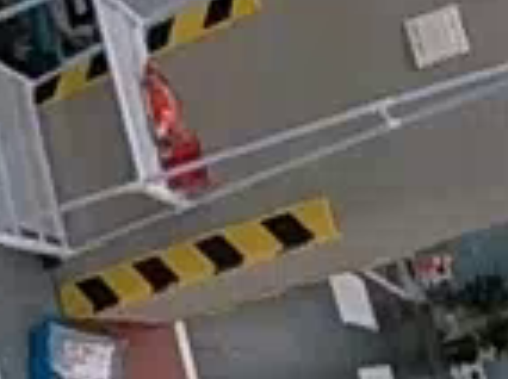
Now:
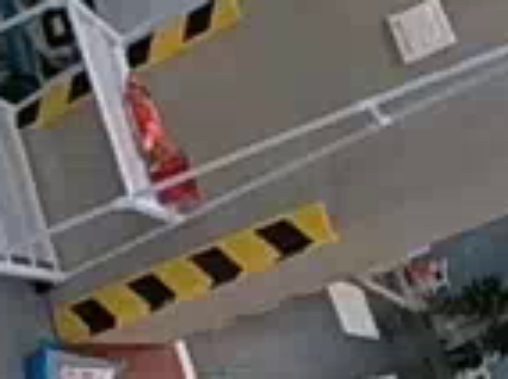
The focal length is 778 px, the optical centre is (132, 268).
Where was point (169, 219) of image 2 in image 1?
[178, 204]
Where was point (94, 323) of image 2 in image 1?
[98, 301]
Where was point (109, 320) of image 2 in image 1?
[112, 298]
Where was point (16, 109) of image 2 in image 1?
[34, 84]
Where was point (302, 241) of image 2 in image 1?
[305, 235]
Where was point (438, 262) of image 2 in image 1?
[442, 257]
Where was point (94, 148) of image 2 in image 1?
[109, 128]
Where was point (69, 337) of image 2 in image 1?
[73, 313]
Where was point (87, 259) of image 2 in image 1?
[95, 237]
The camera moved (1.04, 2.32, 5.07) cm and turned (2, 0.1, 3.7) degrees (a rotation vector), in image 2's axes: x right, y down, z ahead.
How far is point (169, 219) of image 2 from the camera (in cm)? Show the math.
Same point in image 1: (178, 204)
Lens distortion: small
Corrected for the turn = (178, 204) rotated by (-2, -0.1, -3.7) degrees = (173, 228)
Disparity in y = 228 - 219 = 9 px, too small to triangulate
Estimated depth ~ 192.3 cm
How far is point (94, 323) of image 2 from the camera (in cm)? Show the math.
Same point in image 1: (98, 301)
Lens distortion: small
Corrected for the turn = (98, 301) rotated by (-2, -0.1, -3.7) degrees = (100, 330)
Disparity in y = 330 - 323 = 7 px, too small to triangulate
Estimated depth ~ 213.6 cm
